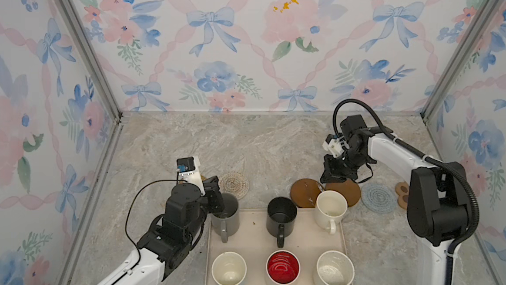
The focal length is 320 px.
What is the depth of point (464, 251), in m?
0.902
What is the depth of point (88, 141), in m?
1.084
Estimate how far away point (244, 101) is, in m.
1.230
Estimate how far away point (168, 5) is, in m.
0.946
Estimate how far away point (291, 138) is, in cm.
116.1
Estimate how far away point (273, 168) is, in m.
1.074
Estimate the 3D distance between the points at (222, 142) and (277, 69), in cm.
31.3
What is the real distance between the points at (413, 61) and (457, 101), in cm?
20.1
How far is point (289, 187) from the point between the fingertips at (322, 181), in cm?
10.2
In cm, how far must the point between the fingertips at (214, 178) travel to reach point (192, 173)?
11.5
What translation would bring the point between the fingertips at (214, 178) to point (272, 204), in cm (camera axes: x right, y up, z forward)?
15.0, -7.6, 5.3
